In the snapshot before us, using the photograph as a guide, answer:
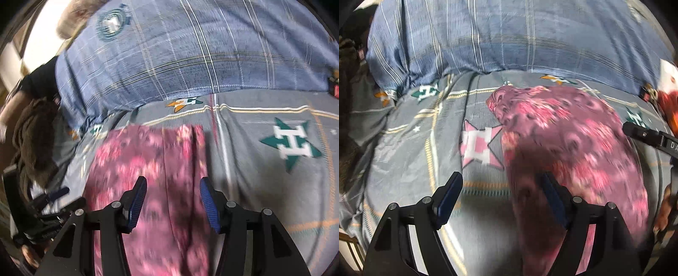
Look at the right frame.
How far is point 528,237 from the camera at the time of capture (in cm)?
9.2

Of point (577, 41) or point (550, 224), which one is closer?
point (550, 224)

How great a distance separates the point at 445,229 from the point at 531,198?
11.4 centimetres

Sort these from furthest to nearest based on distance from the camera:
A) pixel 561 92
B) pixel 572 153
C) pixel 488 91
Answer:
1. pixel 488 91
2. pixel 561 92
3. pixel 572 153

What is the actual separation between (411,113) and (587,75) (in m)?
0.450

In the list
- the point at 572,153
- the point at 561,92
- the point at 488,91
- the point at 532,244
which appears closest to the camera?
the point at 532,244

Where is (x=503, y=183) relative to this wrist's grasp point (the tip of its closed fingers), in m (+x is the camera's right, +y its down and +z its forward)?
(-0.002, 0.019, 0.022)

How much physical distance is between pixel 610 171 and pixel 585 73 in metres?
0.285

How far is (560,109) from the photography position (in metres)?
0.153

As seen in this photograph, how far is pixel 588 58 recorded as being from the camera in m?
0.245

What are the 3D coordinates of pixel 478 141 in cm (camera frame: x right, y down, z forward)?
(-3.7, 0.2, 18.5)

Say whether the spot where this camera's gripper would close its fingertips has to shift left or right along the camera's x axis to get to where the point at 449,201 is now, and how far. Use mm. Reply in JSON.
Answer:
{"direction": "left", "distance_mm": 38}

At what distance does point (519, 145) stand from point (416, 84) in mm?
370

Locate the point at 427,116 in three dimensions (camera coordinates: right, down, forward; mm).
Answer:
(-148, -44, 219)

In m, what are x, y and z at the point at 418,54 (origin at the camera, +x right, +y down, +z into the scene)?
(-0.252, -0.248, 0.257)

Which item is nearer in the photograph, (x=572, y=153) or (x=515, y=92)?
(x=572, y=153)

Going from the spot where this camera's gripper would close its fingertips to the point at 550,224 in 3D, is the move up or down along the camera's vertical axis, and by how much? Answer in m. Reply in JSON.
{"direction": "down", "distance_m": 0.041}

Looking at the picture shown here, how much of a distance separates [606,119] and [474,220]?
0.224m

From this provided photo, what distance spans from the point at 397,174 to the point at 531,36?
404mm

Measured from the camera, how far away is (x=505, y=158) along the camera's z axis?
0.137 m

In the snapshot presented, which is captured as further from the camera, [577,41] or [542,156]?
[577,41]

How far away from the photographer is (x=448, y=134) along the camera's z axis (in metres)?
0.192

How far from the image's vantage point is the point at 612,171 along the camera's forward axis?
0.110 meters

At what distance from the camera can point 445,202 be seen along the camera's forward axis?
0.235 ft

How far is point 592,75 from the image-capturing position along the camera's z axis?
269mm

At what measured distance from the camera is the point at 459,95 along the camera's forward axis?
23.4 cm

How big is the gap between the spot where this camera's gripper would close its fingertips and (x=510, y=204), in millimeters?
42
